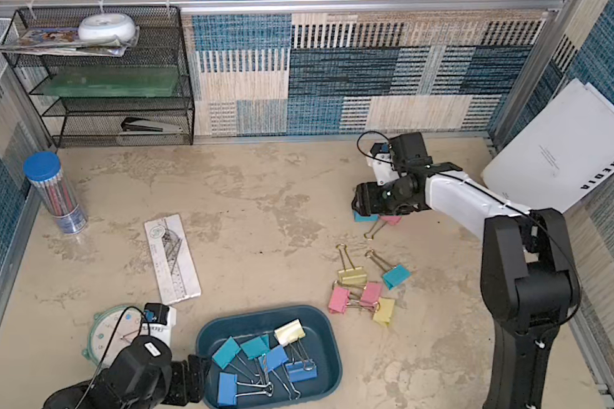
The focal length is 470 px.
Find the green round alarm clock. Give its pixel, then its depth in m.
(110, 327), 0.892 m
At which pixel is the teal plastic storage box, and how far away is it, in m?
(255, 358), 0.855 m
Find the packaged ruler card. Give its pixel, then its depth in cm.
(178, 280), 97.2 cm
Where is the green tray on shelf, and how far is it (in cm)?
(148, 80), 107.9 cm
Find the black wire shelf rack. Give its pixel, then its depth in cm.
(91, 73), 106.6 cm
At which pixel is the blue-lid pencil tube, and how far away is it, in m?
(44, 170), 0.915 m
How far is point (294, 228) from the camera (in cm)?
106.3
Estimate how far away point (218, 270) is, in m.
1.00
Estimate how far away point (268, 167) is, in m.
1.17
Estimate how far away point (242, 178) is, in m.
1.15
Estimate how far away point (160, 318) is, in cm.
70.7
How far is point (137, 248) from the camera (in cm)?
103.1
